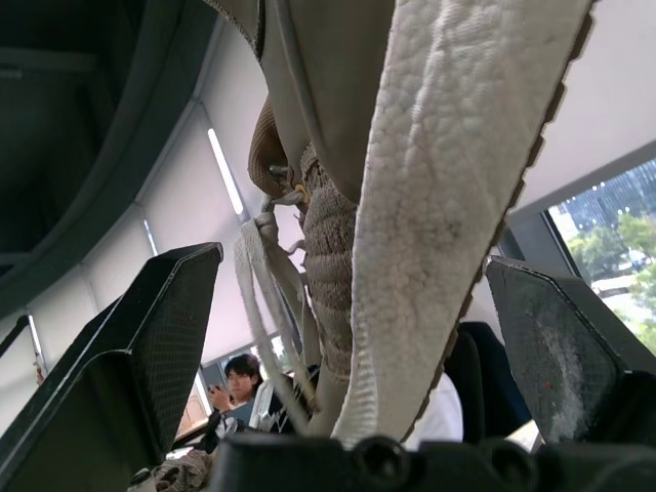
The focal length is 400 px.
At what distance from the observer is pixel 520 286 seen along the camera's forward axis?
90 mm

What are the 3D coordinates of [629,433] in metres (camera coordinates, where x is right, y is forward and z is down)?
(0.049, 0.065, 0.030)

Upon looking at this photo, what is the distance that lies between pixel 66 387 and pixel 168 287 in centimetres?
2.3

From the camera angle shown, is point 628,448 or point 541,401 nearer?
point 628,448

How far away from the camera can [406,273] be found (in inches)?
3.67

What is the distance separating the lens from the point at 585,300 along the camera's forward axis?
3.00 inches

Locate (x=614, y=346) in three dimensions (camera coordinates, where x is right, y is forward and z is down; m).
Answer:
(0.047, 0.065, 0.017)

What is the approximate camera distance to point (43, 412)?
2.15 inches

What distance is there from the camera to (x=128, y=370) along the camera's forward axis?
0.207 feet

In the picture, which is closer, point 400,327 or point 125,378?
point 125,378

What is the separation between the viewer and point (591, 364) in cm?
6.6

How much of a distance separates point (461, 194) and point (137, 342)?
0.07 meters

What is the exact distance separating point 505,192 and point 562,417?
0.05m

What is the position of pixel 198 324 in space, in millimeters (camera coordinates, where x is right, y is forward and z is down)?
(-28, 88, 17)

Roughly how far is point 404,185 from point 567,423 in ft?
0.18

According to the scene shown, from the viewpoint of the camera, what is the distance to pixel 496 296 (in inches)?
3.80

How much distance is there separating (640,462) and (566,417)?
23mm

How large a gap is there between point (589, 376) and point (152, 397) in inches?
2.91

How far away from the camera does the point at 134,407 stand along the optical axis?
0.217 ft

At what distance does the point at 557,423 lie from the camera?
0.08 metres

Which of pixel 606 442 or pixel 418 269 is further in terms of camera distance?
pixel 418 269
